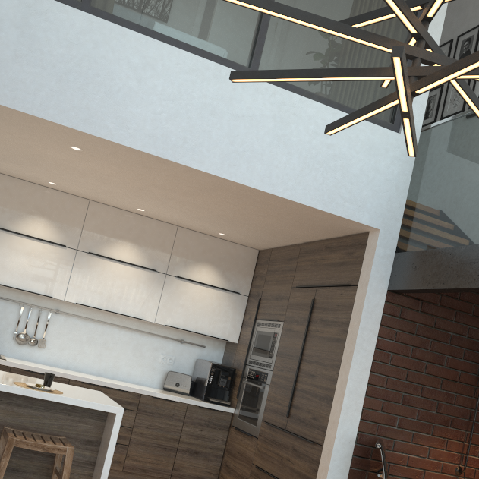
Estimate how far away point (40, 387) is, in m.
4.03
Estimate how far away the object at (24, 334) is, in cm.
620.3
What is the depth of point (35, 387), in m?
4.08
